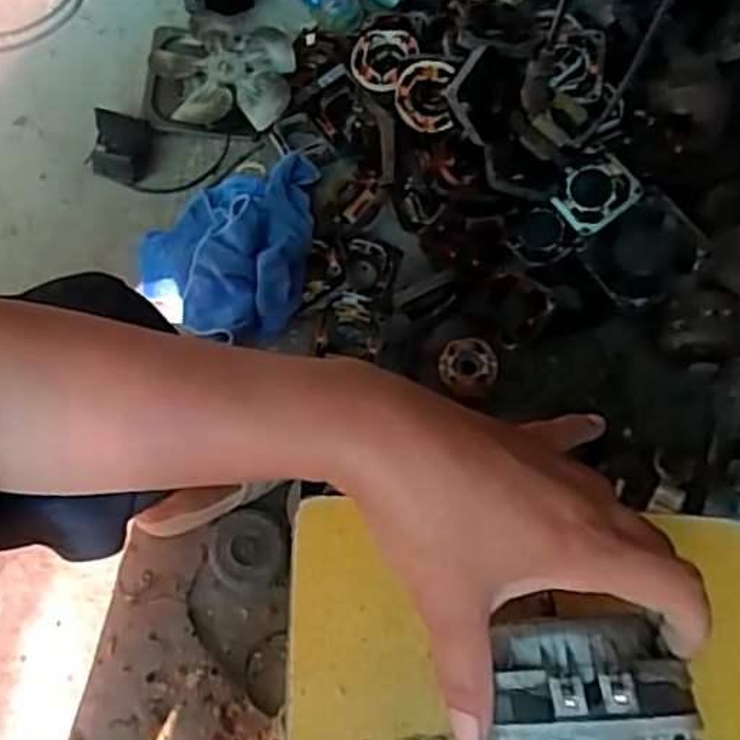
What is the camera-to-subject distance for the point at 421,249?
3.152 feet

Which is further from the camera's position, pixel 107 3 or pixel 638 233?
pixel 107 3

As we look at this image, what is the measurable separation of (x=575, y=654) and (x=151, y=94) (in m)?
0.846

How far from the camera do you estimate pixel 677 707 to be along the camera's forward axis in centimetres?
34.4

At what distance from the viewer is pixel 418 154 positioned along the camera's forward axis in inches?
36.60

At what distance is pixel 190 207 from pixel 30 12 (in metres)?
0.442

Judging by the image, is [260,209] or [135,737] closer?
[135,737]

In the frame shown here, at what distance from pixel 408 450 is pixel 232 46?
85.3 centimetres

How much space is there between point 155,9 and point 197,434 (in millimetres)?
971

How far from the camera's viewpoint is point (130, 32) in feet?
3.383

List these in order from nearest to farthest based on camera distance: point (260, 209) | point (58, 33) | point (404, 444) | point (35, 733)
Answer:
point (404, 444) < point (35, 733) < point (260, 209) < point (58, 33)

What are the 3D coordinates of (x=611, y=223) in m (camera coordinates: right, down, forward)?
(0.259, -0.170, 0.938)

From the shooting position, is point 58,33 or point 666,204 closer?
point 666,204

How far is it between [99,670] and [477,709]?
0.571 meters

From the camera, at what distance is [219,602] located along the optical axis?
2.717ft

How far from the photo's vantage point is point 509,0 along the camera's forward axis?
93.6 cm

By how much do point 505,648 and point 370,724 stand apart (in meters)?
0.095

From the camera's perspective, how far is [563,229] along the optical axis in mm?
965

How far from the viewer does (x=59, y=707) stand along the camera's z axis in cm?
77.5

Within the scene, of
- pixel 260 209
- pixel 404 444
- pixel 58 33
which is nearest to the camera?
pixel 404 444

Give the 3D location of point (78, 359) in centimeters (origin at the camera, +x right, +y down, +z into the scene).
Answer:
(-12.1, -0.5, 31.9)

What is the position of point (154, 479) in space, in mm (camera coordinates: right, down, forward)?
(-93, 45, 339)

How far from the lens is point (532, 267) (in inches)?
39.17
